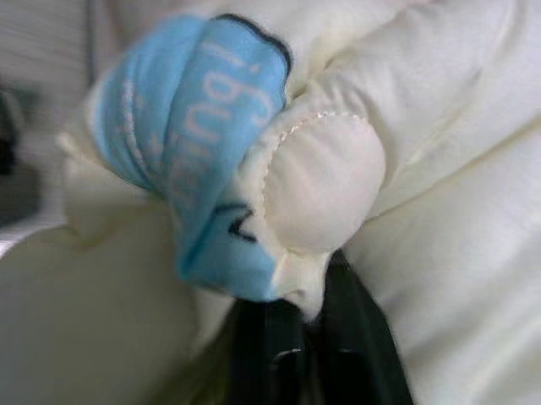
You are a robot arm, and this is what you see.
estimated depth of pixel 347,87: 7.0cm.
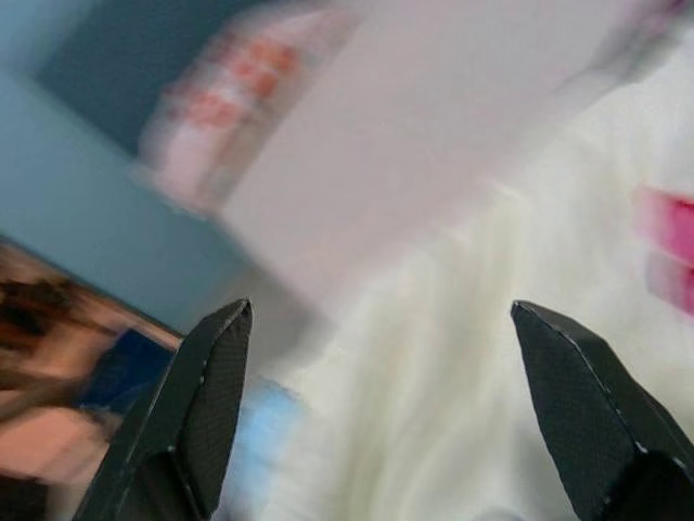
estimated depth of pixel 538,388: 10.1cm.
